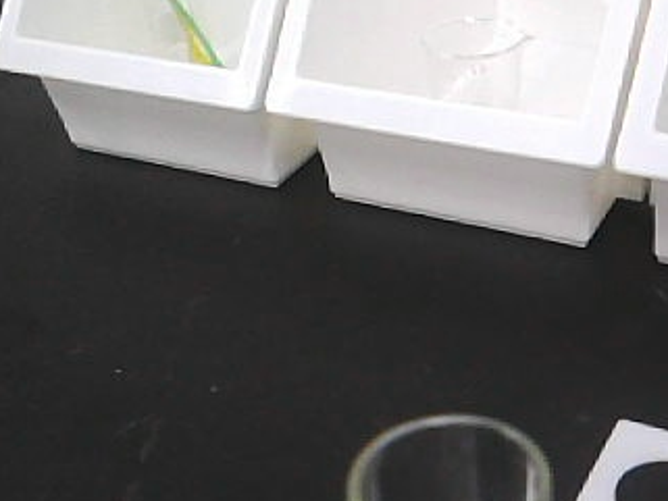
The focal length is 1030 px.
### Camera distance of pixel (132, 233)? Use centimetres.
Roughly 49.2 cm

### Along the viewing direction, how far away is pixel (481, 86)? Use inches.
Roughly 18.5 in

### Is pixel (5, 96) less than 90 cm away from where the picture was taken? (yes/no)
Yes

